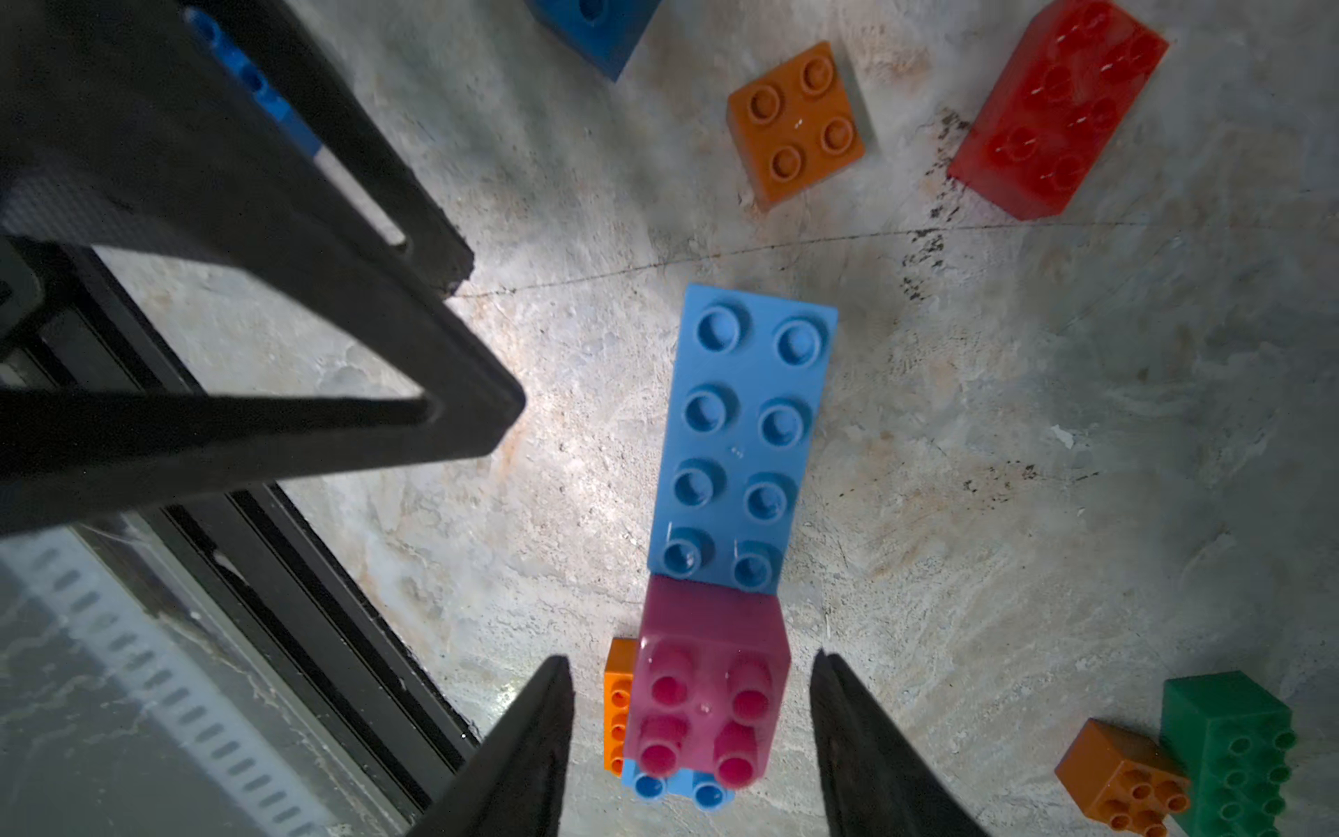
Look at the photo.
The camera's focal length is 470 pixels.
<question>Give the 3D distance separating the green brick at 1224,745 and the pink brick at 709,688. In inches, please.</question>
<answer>It comes to 9.5 inches.</answer>
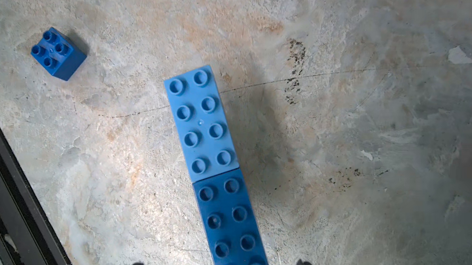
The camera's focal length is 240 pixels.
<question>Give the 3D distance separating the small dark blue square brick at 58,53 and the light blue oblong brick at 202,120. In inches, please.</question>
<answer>It comes to 6.5 inches.</answer>
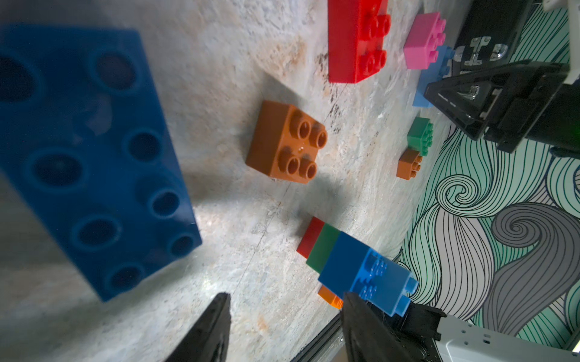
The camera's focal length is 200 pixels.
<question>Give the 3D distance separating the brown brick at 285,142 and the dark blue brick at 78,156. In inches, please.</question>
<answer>It comes to 2.7 inches.</answer>
